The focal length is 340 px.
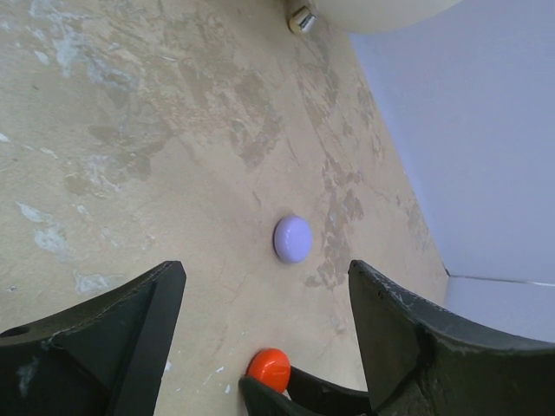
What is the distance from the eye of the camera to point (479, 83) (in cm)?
49.9

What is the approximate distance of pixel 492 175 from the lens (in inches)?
24.50

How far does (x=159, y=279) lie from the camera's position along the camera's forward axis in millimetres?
118

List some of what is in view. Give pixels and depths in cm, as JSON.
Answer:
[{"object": "red-orange case", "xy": [269, 367], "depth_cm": 31.0}]

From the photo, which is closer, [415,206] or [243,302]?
[243,302]

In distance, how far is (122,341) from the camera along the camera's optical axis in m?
0.09

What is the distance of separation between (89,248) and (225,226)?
113mm

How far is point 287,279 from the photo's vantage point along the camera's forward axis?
1.198ft

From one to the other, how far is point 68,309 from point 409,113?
60.1 centimetres

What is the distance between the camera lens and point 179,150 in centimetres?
26.4

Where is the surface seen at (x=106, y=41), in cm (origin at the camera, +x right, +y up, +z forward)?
(-11.7, 11.3, 22.2)

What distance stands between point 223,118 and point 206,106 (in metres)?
0.02

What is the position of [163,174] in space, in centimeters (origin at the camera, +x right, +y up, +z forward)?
(-8.9, 2.7, 25.3)

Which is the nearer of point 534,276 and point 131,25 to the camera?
point 131,25

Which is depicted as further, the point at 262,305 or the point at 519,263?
the point at 519,263

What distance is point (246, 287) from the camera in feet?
1.04

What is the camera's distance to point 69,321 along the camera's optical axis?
0.08 meters
